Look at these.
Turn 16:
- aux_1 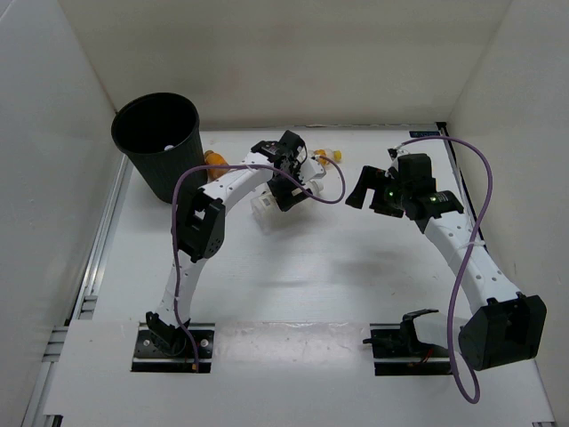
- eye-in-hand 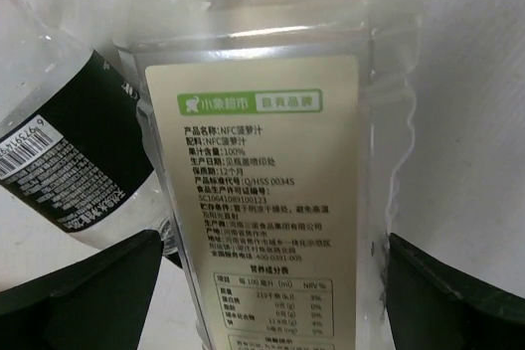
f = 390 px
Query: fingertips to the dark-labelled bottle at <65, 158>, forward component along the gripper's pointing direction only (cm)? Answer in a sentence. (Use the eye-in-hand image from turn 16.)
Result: The dark-labelled bottle at <65, 158> is 1.1 cm ahead.
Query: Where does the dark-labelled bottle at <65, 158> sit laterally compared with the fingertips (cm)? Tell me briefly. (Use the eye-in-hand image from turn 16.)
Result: 6.8 cm left or so.
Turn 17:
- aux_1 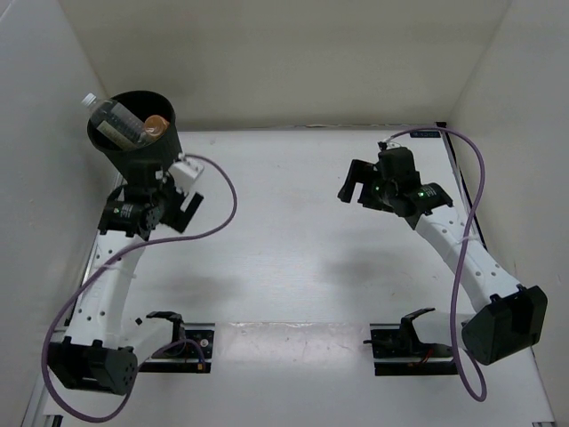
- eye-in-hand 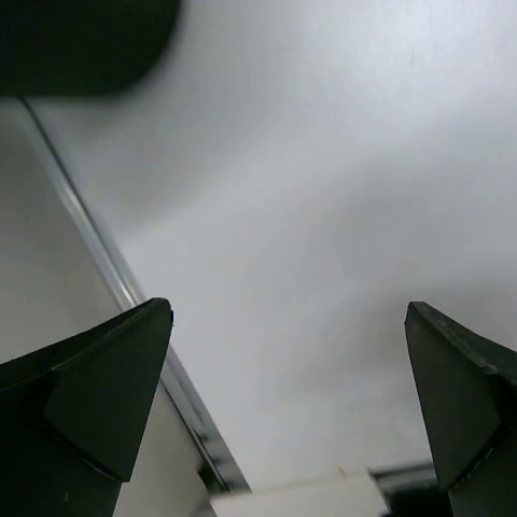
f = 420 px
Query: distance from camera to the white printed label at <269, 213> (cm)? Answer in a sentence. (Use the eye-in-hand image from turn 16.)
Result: I'd estimate 10.8 cm.
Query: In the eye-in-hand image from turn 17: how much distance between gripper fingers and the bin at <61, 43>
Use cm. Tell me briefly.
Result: 19.4 cm from the fingertips.
